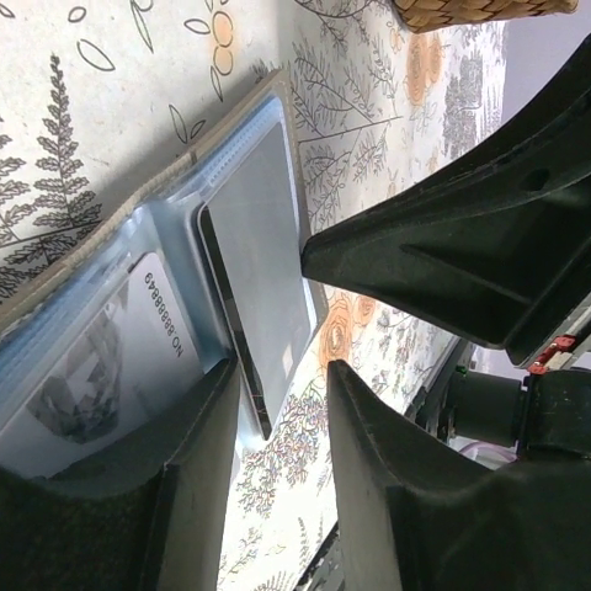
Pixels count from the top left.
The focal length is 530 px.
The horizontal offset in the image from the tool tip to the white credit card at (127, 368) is 33 mm to the left.
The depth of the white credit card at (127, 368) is 112 mm.
